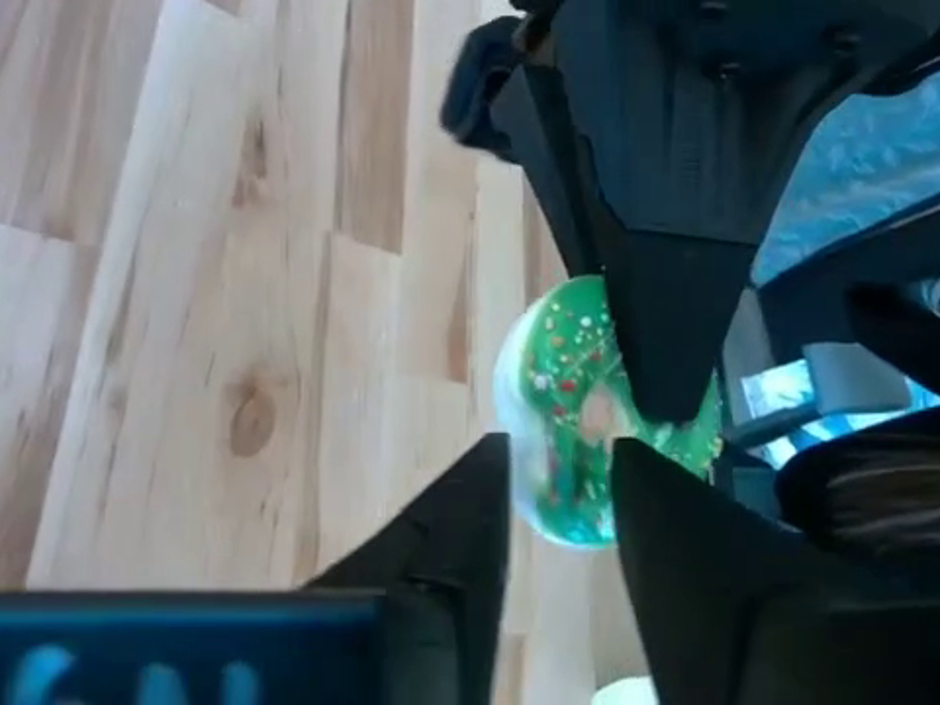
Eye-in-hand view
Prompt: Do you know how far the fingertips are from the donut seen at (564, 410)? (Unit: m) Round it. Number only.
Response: 0.01

